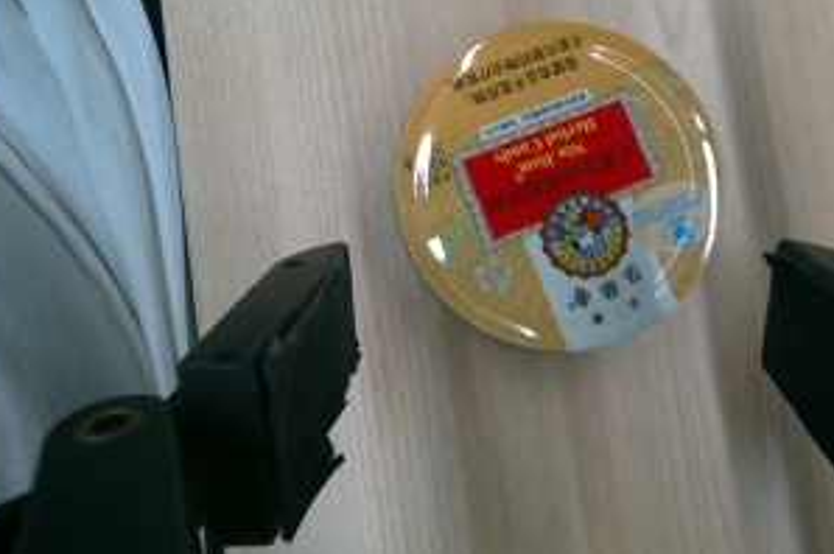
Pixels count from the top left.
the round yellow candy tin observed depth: 12 cm
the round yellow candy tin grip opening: 7 cm
